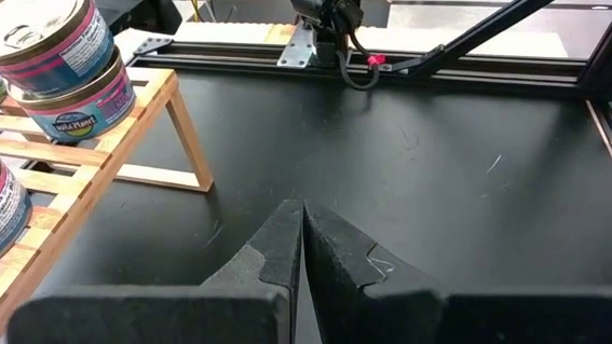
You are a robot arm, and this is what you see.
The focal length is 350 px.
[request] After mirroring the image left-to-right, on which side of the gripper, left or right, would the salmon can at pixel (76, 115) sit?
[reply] Right.
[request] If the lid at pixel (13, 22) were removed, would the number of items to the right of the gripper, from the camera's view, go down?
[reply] No.
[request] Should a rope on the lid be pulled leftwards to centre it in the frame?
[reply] No.
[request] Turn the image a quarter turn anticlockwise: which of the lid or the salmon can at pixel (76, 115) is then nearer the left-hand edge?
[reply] The lid.
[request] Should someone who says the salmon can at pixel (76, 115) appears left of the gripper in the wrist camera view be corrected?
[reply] No.
